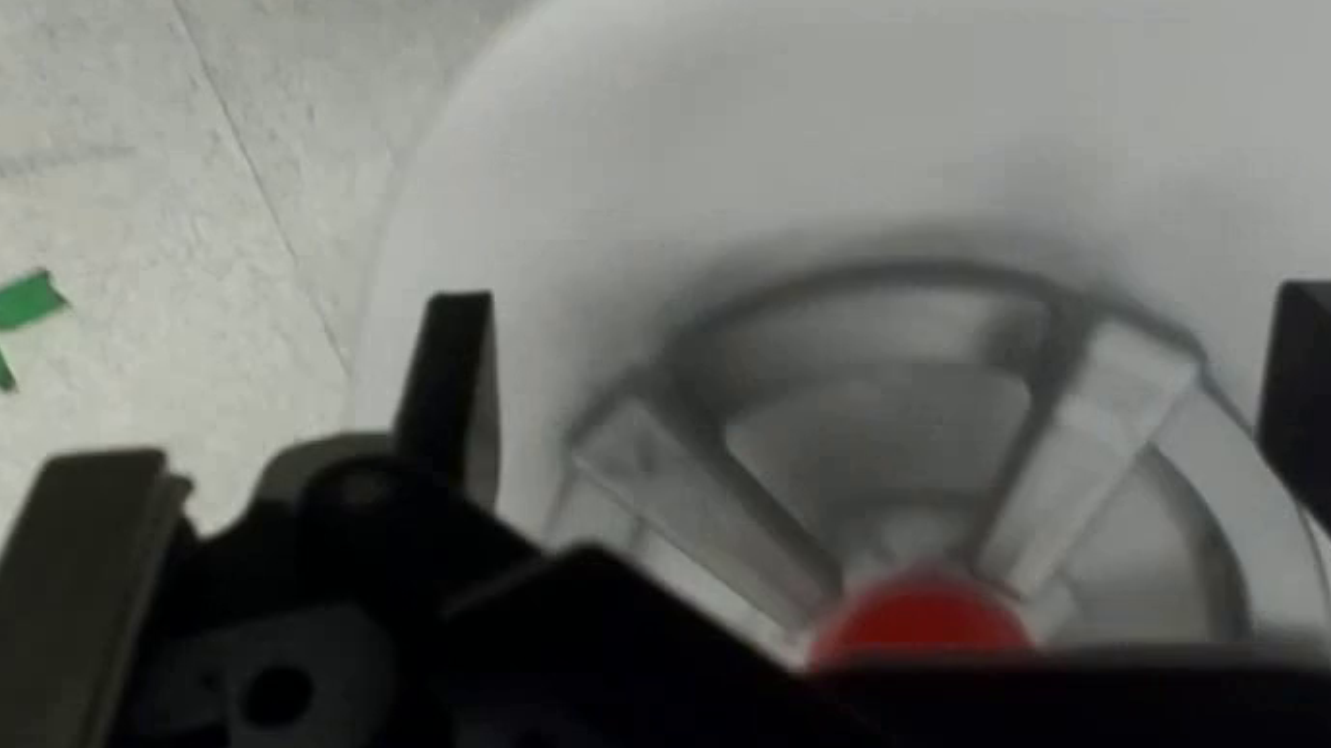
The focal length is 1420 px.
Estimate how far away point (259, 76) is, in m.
0.716
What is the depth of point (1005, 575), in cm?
21.8
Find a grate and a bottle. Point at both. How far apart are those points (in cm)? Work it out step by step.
Grate: at (876, 319), depth ≈ 22.4 cm
Bottle: at (922, 619), depth ≈ 21.8 cm
Difference in the image plane ≈ 4.6 cm
Depth difference = 22.4 − 21.8 = 0.6 cm
Total distance = √(difference in the image plane² + depth difference²) = √(4.6² + 0.6²) = 4.6 cm
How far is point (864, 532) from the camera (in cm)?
23.2
